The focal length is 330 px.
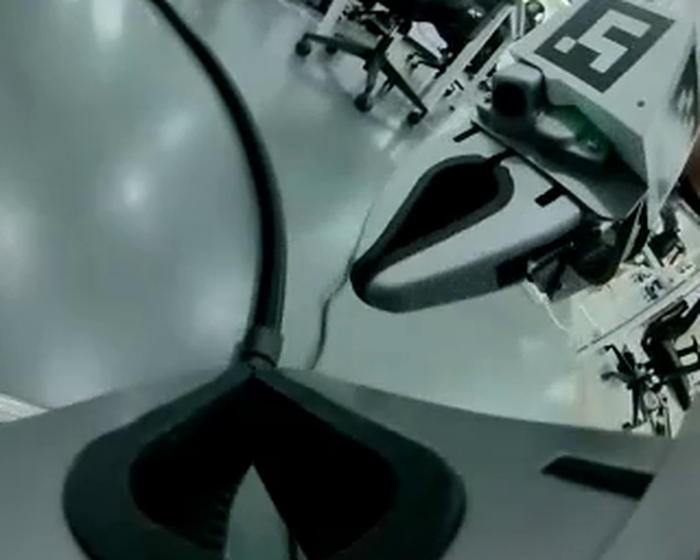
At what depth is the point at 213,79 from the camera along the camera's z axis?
28.75 inches

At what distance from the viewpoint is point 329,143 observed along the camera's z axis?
90.9 cm

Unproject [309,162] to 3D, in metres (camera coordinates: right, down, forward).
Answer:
(-0.093, -0.292, 0.796)

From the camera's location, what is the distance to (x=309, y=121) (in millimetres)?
913

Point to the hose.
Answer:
(270, 202)

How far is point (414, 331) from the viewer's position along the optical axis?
750 mm

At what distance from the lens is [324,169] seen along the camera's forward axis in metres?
0.821

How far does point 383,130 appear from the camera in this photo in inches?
48.13

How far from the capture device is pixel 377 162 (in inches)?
39.90

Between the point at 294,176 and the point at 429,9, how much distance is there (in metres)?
0.857

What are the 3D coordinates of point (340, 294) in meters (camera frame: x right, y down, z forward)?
(-0.018, 0.028, 0.651)

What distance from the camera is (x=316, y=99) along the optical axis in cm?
103.3

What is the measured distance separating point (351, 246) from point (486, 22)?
1171mm
